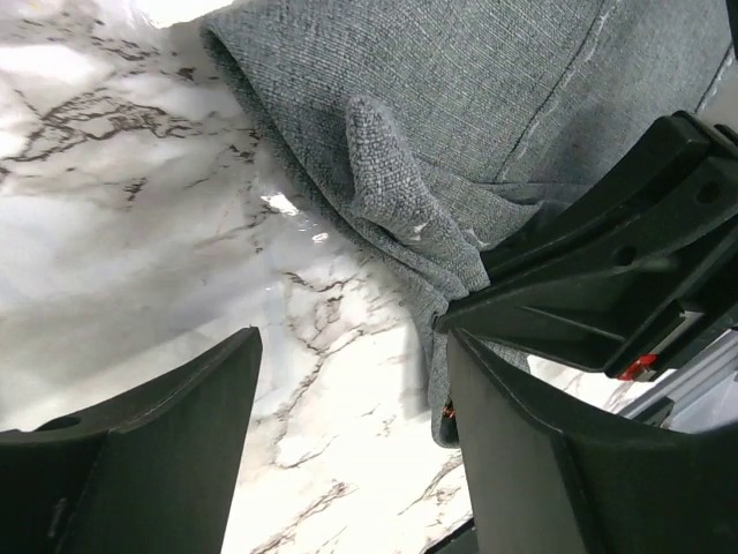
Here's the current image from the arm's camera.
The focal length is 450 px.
distance from the napkin at pixel (461, 139) to the point at (550, 158): 62mm
the point at (426, 38)-to-napkin at pixel (461, 139) depth gap: 28mm
the point at (546, 136)/the point at (512, 405) farther from lens: the point at (546, 136)
foreground pick, the point at (488, 20) vs the point at (552, 322): the point at (488, 20)
the point at (6, 134) camera depth: 111mm
the point at (550, 158) distance to camera: 219mm
Euclidean distance the point at (6, 134) to the point at (488, 20): 157mm
